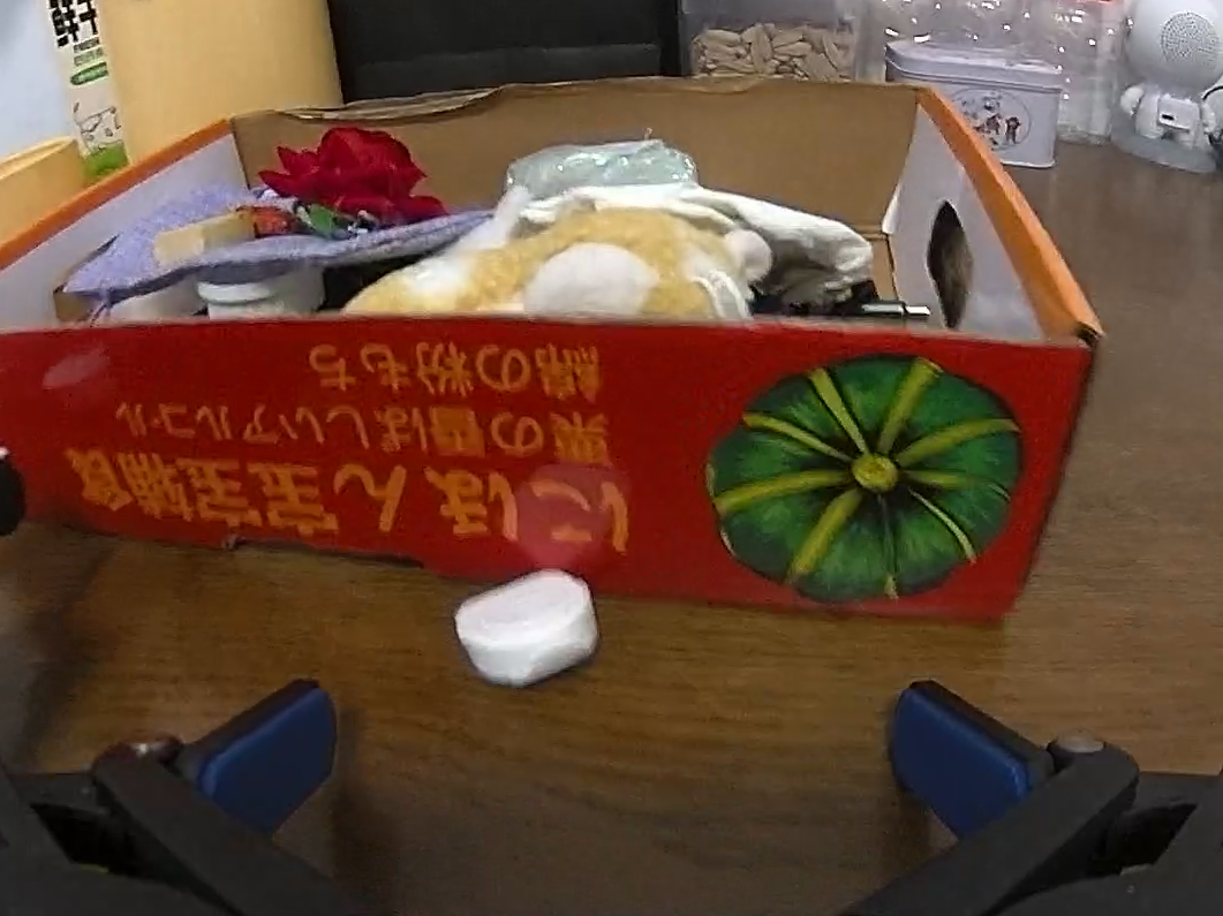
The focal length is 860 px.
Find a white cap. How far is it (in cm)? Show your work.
Location: (522, 630)
Edge pixels: (468, 654), (593, 604)
Apparent size = sqrt((593 - 468)^2 + (654 - 604)^2) = 135 px
Real size: about 2.7 cm
Depth = focal length * real size / apparent size = 860 * 2.7 / 135 = 17.2 cm
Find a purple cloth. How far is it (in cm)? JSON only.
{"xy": [126, 271], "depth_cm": 24.4}
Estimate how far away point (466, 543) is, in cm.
18.6
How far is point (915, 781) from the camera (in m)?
0.124
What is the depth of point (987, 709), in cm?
15.6
